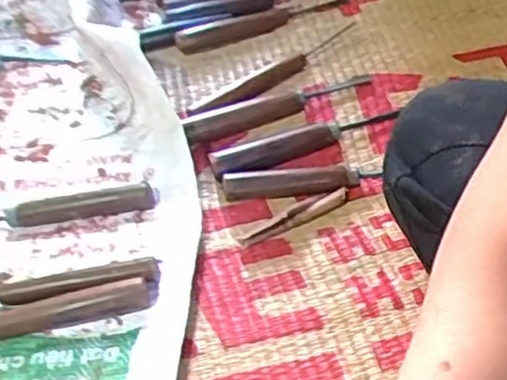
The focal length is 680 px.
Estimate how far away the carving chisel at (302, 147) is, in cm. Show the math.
Opposite edges: (211, 167), (399, 114)
Actual size ≈ 16.1 cm
Apparent size = √((399 − 211)² + (167 − 114)²) = 195 px
Distance = focal length × actual size ÷ apparent size = 680 × 16.1 ÷ 195 = 56.1 cm
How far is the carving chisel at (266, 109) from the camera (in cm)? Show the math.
Opposite edges: (185, 132), (371, 80)
Actual size ≈ 16.6 cm
Apparent size = √((371 − 185)² + (132 − 80)²) = 193 px
Distance = focal length × actual size ÷ apparent size = 680 × 16.6 ÷ 193 = 58.5 cm
